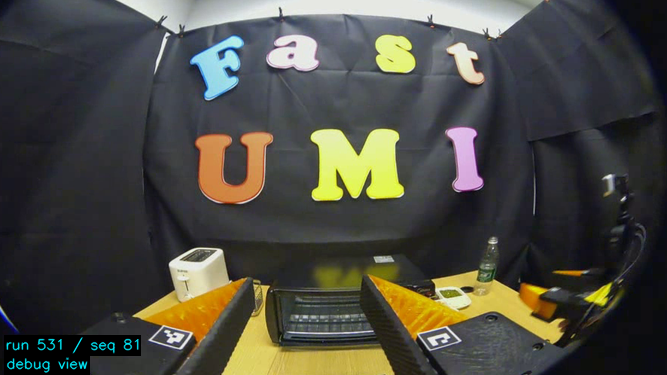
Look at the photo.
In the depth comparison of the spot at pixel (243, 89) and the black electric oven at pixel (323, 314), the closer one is the black electric oven at pixel (323, 314).
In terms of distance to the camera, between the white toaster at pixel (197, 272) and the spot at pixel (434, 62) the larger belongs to the spot at pixel (434, 62).
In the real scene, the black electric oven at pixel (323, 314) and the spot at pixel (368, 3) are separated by 1.532 m, point to point.
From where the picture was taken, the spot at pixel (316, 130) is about 0.850 m away.
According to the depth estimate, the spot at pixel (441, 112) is 0.886 m from the camera.
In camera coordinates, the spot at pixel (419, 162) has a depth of 0.858 m.
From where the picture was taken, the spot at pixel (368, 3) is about 0.917 m away.
